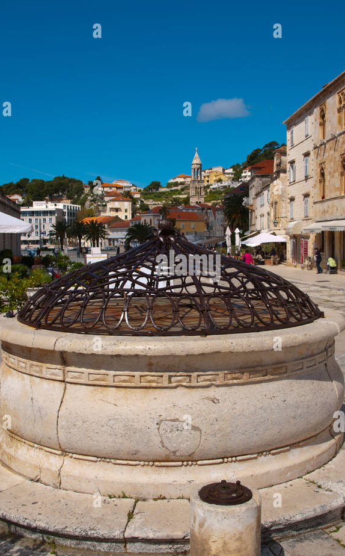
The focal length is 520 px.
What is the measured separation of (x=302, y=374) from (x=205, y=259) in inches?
52.4

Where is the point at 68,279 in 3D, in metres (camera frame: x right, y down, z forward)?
(-0.90, 0.01, 4.49)

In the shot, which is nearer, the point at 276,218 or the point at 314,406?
the point at 314,406

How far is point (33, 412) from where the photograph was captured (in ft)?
12.2

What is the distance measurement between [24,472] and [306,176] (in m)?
33.6

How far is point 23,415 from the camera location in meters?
3.82

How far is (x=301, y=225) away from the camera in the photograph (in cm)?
3568

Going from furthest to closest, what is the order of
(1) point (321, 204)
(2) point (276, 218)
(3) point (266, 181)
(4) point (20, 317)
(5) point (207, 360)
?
(3) point (266, 181) > (2) point (276, 218) > (1) point (321, 204) > (4) point (20, 317) > (5) point (207, 360)

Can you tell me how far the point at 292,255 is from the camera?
129 ft

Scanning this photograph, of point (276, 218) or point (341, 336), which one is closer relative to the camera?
point (341, 336)

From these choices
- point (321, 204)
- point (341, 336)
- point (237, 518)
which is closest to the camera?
point (237, 518)

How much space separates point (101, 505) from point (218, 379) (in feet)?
3.68

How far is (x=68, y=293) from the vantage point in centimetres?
430

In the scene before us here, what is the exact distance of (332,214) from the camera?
2989cm

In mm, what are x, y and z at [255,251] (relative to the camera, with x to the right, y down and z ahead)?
(7481, -2352, 46544)

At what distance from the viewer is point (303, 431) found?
3731 millimetres

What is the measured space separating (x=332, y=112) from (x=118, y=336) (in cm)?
2963

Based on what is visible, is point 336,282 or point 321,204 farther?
point 321,204

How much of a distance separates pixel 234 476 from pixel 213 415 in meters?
0.45

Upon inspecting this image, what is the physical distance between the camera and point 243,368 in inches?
136

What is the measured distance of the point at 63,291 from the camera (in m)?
4.24

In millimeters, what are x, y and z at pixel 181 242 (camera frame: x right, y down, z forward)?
(87, -326, 4735)

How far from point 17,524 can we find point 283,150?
4341 centimetres
